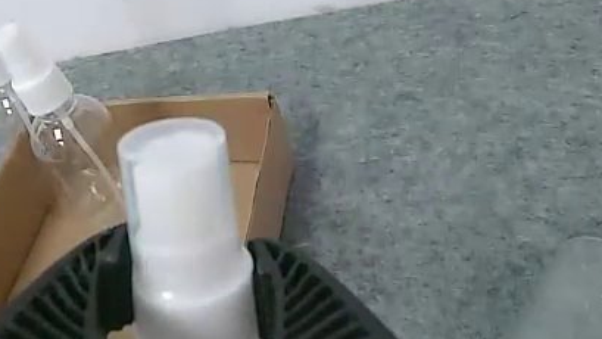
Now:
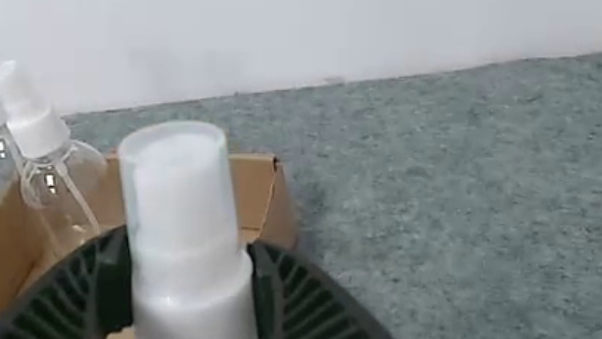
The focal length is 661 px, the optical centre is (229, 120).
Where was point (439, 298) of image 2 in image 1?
[430, 215]
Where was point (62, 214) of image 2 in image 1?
[71, 162]
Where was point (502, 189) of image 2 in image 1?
[488, 108]
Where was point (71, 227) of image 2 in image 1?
[81, 172]
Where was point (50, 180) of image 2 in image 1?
[58, 134]
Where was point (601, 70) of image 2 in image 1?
out of view
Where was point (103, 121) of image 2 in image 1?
[100, 64]
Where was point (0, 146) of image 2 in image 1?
[6, 104]
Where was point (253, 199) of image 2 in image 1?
[252, 135]
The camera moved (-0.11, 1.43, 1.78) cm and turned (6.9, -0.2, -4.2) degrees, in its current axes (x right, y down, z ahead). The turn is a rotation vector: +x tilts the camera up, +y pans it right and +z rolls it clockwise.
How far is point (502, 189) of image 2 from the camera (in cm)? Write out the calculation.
In image 1: (488, 108)
Lens distortion: small
Without the rotation = (488, 108) rotated by (-6.9, 0.2, 4.2) degrees = (490, 207)
Disparity in y = 207 - 189 = 18 px
Pixels from centre = 207 - 120 = 87 px
Depth = (focal length * move down - pixels from centre * move ahead) / disparity = (661 * 1.43 - 87 * 1.78) / 18 = (945.23 - 154.86) / 18 = 790.37 / 18 = 43.9 cm
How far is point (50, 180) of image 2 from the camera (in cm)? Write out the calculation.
In image 1: (58, 134)
Lens distortion: small
Without the rotation = (58, 134) rotated by (-6.9, 0.2, 4.2) degrees = (55, 201)
Disparity in y = 201 - 180 = 21 px
Pixels from centre = 201 - 120 = 81 px
Depth = (focal length * move down - pixels from centre * move ahead) / disparity = (661 * 1.43 - 81 * 1.78) / 21 = (945.23 - 144.18) / 21 = 801.05 / 21 = 38.1 cm
